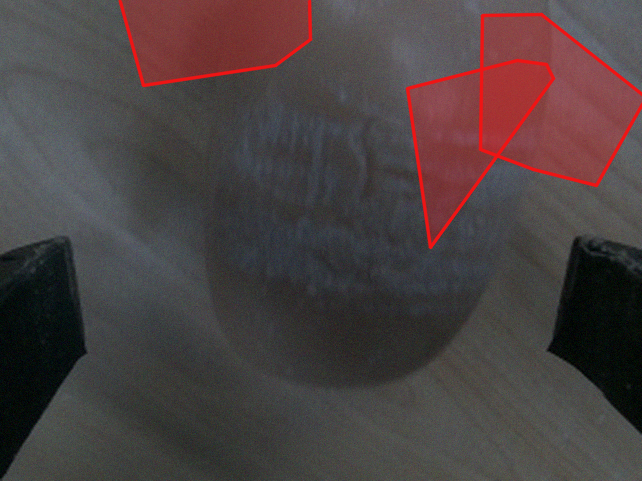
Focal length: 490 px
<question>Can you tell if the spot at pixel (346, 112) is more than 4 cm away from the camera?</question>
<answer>yes</answer>
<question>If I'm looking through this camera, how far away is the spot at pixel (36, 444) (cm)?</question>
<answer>13.5 cm</answer>
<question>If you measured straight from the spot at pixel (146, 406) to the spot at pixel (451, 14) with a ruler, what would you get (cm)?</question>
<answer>12.0 cm</answer>
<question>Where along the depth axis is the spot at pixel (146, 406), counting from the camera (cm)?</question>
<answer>13.1 cm</answer>
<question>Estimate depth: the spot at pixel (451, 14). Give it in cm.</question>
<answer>8.0 cm</answer>
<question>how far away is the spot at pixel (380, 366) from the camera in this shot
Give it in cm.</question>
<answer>9.8 cm</answer>
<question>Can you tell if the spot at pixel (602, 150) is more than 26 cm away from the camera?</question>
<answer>no</answer>
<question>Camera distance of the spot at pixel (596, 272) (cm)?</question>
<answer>8.4 cm</answer>
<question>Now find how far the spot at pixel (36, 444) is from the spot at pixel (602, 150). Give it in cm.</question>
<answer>16.6 cm</answer>
